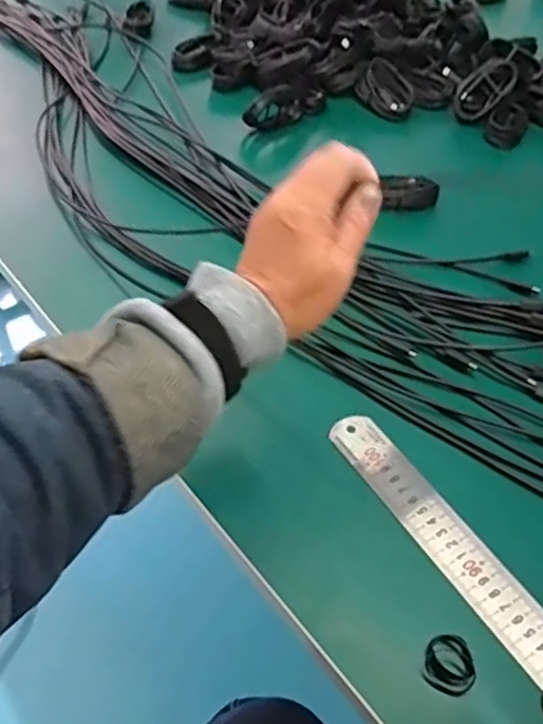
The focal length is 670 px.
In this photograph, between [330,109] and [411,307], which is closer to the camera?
[411,307]

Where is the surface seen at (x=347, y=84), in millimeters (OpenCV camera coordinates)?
(87, -328, 871)

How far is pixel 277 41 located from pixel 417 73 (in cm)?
17.5

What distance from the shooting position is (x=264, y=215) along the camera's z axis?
0.398 meters

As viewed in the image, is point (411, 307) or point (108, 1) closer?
point (411, 307)

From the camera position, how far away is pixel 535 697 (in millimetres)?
380

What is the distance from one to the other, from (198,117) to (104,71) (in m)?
0.176

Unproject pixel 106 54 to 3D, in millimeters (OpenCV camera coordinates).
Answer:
(-222, -398, 928)

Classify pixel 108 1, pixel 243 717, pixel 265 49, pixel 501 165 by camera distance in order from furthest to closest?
pixel 108 1, pixel 265 49, pixel 501 165, pixel 243 717

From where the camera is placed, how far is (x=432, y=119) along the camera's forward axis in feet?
2.780

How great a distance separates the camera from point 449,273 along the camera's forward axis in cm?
62.9

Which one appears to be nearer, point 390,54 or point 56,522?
point 56,522

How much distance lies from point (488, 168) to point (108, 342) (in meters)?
0.593

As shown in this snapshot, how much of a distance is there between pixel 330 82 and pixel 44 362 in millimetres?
658

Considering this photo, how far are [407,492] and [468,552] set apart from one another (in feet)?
0.188

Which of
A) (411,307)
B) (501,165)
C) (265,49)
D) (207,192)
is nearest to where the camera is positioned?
(411,307)

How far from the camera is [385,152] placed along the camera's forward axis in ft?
2.685

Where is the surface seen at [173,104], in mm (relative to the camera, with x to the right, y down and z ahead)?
(-121, -304, 848)

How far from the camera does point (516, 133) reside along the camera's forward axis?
2.695 feet

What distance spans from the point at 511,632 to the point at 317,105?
640mm

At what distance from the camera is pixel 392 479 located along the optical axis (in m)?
0.480

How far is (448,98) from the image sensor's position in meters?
0.860

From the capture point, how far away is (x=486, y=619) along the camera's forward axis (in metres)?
0.412
